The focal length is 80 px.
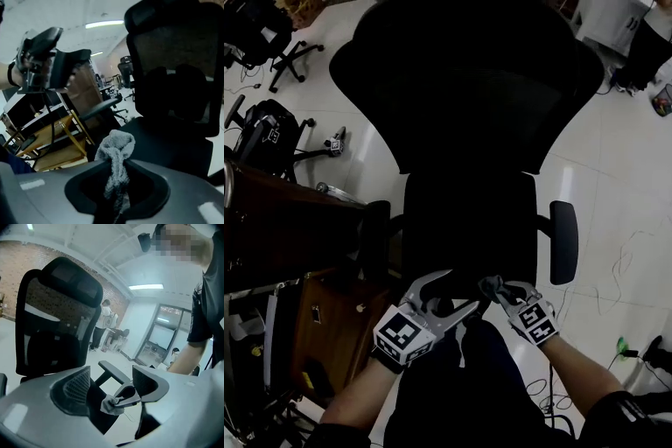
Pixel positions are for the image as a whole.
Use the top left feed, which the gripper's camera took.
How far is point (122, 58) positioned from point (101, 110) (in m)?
1.931

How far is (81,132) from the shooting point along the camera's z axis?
75.5cm

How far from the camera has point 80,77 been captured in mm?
626

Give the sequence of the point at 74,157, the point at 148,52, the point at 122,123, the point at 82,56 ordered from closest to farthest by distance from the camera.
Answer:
1. the point at 82,56
2. the point at 148,52
3. the point at 74,157
4. the point at 122,123

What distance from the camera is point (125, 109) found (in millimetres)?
1888

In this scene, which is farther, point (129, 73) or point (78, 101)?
point (129, 73)

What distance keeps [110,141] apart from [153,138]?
332 mm

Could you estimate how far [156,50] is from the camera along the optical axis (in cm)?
30.0

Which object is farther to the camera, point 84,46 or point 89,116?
point 84,46

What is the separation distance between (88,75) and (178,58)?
2.030ft

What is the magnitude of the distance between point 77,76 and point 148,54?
0.534m

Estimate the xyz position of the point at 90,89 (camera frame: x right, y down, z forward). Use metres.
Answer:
(-0.189, -0.194, 0.684)

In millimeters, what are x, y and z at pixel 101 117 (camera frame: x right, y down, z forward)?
(-109, 54, 820)

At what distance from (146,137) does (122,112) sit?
5.155 ft

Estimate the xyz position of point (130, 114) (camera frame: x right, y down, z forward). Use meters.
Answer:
(0.399, 0.045, 1.743)

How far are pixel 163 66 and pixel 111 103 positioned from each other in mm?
322

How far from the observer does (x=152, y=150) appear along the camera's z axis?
0.975ft

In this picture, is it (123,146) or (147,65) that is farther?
(147,65)

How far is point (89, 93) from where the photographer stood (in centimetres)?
69.2

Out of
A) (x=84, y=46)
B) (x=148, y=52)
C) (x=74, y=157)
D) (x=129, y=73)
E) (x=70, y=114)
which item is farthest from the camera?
(x=84, y=46)

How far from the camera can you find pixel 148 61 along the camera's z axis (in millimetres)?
361

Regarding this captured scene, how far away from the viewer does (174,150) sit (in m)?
0.256
